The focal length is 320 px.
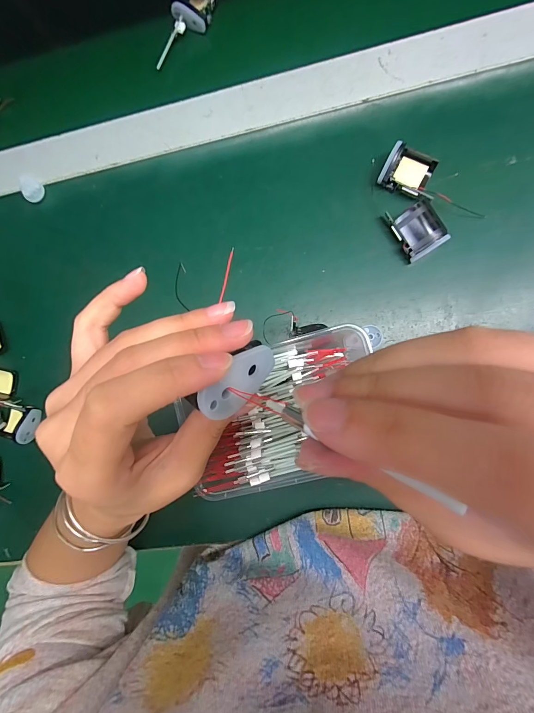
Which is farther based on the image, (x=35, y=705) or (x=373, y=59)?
(x=373, y=59)

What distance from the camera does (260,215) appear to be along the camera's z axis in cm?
31.9

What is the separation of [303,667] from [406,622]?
0.068m

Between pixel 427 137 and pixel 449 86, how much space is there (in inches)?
1.87

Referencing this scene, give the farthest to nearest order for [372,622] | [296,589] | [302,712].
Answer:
[296,589] > [372,622] > [302,712]

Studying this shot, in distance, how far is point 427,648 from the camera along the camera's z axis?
182 mm

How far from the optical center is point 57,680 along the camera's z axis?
194mm

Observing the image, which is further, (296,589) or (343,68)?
(343,68)

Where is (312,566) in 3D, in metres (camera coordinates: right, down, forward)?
(0.037, 0.169, 0.260)

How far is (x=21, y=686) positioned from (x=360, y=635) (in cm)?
20.8

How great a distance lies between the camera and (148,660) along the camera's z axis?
21.3cm

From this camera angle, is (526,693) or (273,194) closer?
(526,693)

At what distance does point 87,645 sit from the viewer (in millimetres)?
223

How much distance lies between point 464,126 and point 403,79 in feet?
0.236

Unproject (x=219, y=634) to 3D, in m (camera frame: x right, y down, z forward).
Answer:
(-0.033, 0.191, 0.221)

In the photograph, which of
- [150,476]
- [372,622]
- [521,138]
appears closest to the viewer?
[150,476]

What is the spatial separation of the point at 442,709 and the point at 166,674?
0.533 ft

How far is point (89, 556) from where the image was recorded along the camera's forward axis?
10.33 inches

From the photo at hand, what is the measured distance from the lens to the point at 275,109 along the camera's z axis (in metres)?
0.314

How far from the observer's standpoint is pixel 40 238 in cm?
35.1

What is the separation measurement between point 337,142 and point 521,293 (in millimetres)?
218

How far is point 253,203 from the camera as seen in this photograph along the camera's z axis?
320mm

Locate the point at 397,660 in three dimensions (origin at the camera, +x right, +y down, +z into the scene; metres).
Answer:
(0.076, 0.177, 0.187)
